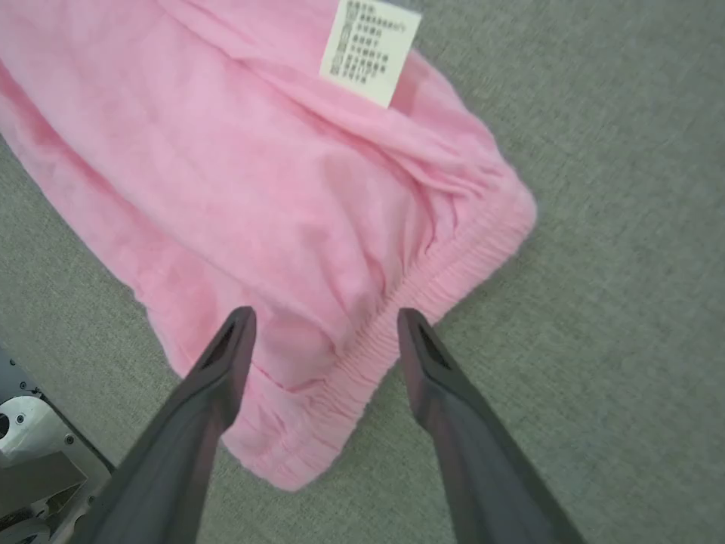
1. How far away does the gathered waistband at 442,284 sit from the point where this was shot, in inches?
The camera is 5.4 in from the gathered waistband at 442,284.
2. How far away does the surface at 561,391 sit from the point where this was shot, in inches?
The camera is 5.6 in from the surface at 561,391.
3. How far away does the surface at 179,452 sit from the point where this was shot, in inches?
The camera is 2.4 in from the surface at 179,452.
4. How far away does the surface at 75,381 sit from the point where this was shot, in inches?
The camera is 6.3 in from the surface at 75,381.
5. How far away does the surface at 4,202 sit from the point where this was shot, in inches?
The camera is 6.4 in from the surface at 4,202.
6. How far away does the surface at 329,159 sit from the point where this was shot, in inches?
The camera is 5.3 in from the surface at 329,159.
